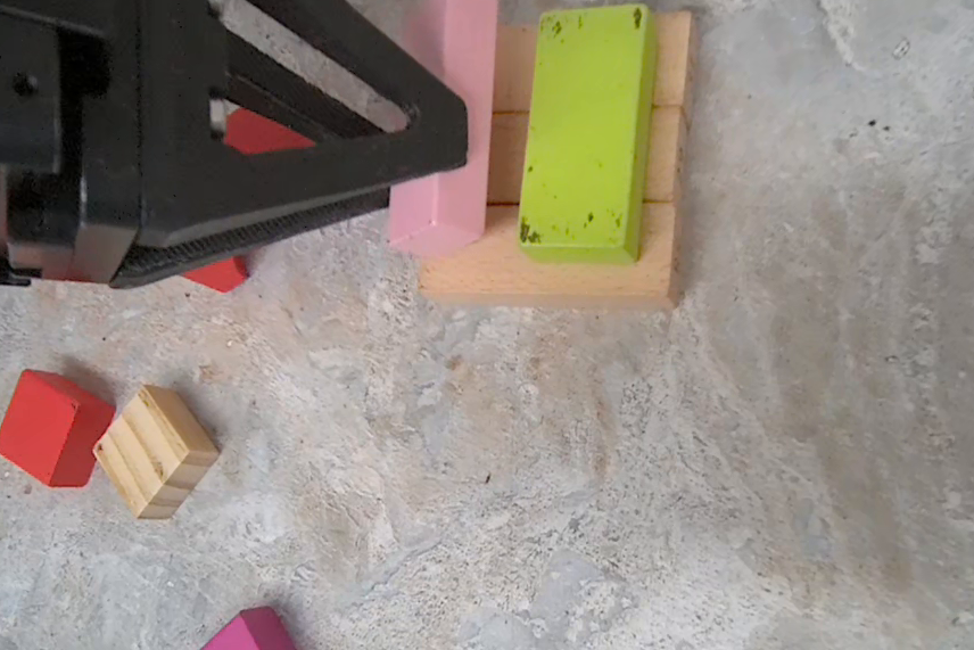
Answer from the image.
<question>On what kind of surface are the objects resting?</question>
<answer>A rough, mottled grey surface resembling concrete.</answer>
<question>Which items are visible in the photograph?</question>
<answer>Coloured and plain wooden blocks, and a black gripper.</answer>
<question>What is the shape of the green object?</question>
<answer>The green object is an elongated rectangular block.</answer>
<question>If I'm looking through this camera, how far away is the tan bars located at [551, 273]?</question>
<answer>Looks like 21.4 cm.</answer>
